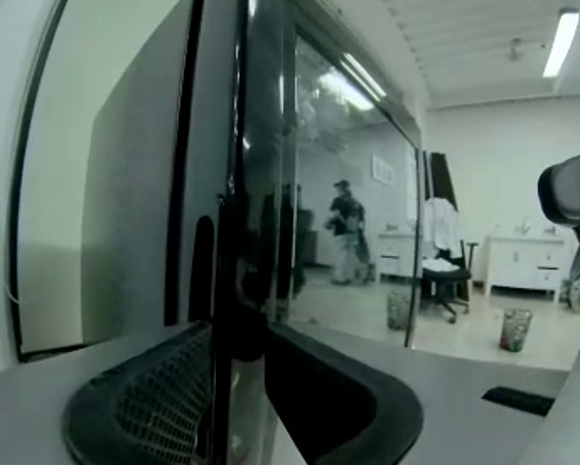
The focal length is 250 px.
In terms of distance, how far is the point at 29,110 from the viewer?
37.9cm

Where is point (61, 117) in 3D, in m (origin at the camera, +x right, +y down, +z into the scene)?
(-0.598, -0.301, 0.459)

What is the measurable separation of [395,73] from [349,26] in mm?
1058

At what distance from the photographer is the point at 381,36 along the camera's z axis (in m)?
2.169

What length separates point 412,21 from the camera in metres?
2.136

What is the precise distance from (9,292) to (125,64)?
29.45 inches

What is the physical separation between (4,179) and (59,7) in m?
0.544

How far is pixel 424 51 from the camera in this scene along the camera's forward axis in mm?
2668

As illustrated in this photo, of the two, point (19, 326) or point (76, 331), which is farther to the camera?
point (76, 331)

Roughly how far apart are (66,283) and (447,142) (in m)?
4.239

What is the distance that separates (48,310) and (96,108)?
0.602 metres

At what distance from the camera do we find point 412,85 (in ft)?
10.166

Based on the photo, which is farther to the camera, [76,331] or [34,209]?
[76,331]

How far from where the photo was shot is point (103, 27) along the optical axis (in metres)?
0.492

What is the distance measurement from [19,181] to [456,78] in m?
4.643

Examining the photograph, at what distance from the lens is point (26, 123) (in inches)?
14.90

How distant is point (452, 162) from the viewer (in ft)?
10.759

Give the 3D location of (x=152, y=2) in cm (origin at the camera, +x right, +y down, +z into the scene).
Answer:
(-45.4, -83.0, 60.2)

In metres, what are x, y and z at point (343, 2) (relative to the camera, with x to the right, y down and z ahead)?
(0.548, -1.873, 1.659)

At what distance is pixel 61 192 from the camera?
49.4cm
